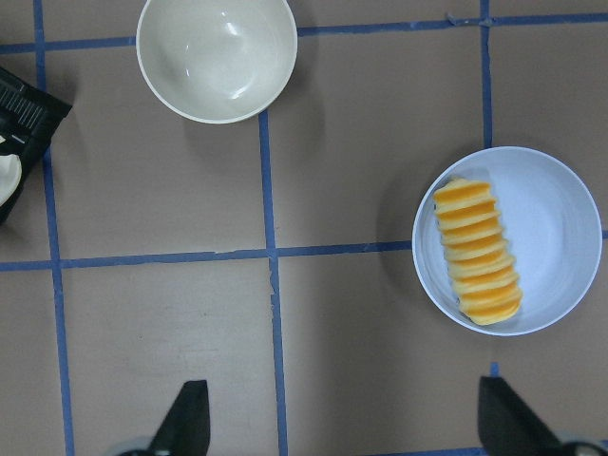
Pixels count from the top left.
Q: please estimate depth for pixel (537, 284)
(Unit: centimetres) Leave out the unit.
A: 49.1
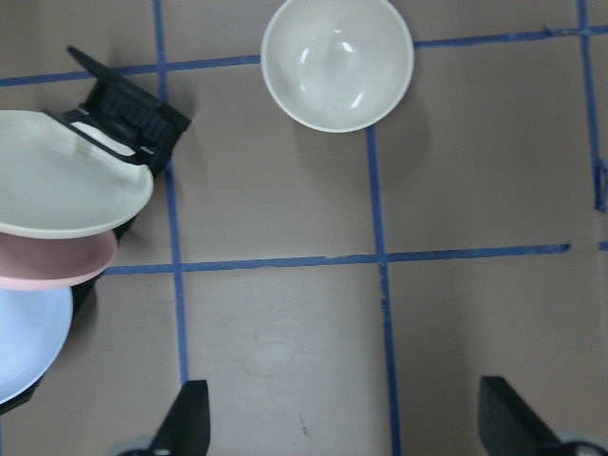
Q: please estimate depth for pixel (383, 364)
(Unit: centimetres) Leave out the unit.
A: 50.1
